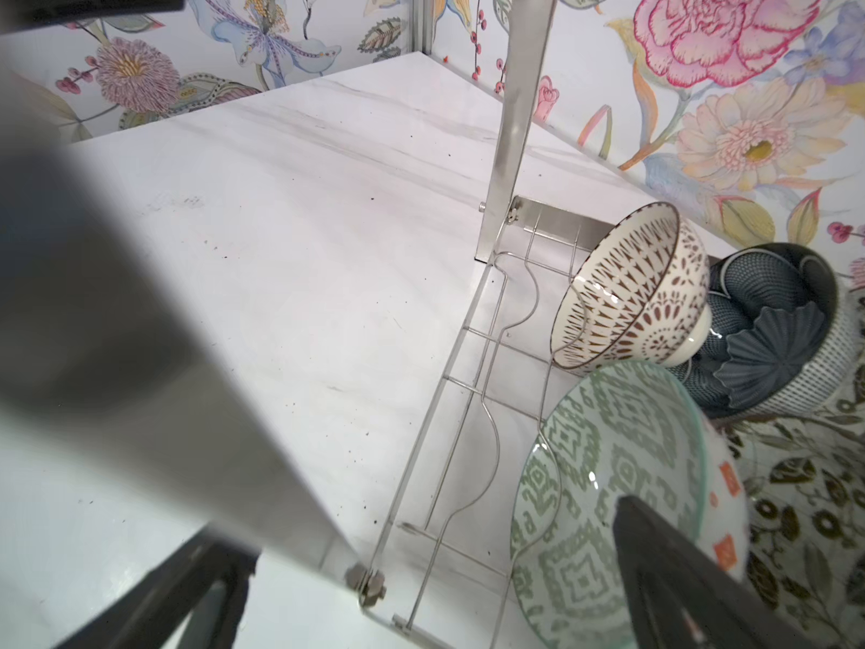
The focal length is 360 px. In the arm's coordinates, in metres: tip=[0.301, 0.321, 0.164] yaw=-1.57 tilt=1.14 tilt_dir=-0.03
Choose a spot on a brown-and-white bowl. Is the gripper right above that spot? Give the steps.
Brown-and-white bowl: at (629, 293)
Spot straight below the gripper: (412, 571)
Gap right in the image ≈ 0.154 m
Gap up in the image ≈ 0.155 m
Image right, in the arm's axes = (cos(yaw), sin(yaw)) = (cos(-1.57), sin(-1.57)) = (0.001, -1.000)
Image up, in the arm's axes = (-sin(yaw), cos(yaw)) = (1.000, 0.001)
Move = gap right × image right + gap up × image up = 0.154 × (0.001, -1.000) + 0.155 × (1.000, 0.001) = (0.155, -0.154) m
New position = tip + move = (0.301, 0.321) + (0.155, -0.154) = (0.456, 0.167) m
Length of the move = √(0.155² + (-0.154)²) = 0.218 m
Lined up (within 0.02 m)? 0.218 ≥ 0.02, so no
